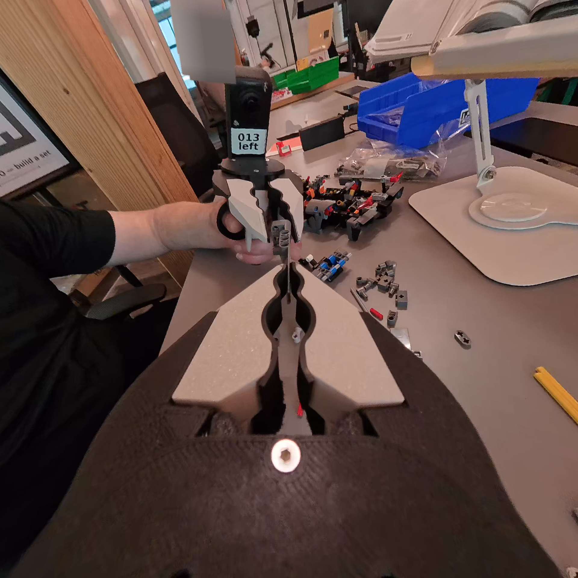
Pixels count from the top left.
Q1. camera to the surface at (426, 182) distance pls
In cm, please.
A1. 41.5cm or so.

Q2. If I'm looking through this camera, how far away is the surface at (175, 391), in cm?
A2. Its depth is about 6.5cm.

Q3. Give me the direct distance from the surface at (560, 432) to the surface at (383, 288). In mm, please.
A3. Looks like 164mm.

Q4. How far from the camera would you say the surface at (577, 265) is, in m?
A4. I'd estimate 0.228m.

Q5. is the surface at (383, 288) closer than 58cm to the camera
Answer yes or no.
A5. Yes

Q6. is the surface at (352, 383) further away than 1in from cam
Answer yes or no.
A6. Yes

